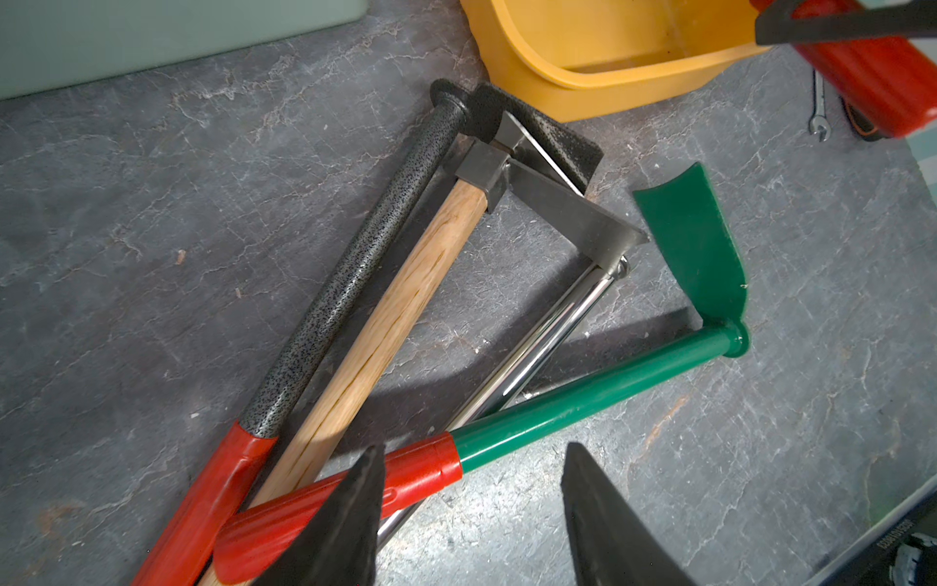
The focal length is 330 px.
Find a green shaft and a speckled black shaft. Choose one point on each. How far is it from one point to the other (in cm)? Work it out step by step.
Green shaft: at (489, 438), depth ≈ 18.4 cm
Speckled black shaft: at (265, 413), depth ≈ 17.9 cm
Gap across the image ≈ 12.4 cm
Depth gap = 18.4 - 17.9 = 0.5 cm
Distance = sqrt(gap across the image^2 + depth gap^2) = sqrt(12.4^2 + 0.5^2) = 12.4 cm
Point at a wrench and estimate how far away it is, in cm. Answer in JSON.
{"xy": [818, 123], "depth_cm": 34.4}
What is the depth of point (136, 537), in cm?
18.0
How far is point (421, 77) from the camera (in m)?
0.26
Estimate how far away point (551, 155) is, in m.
0.20
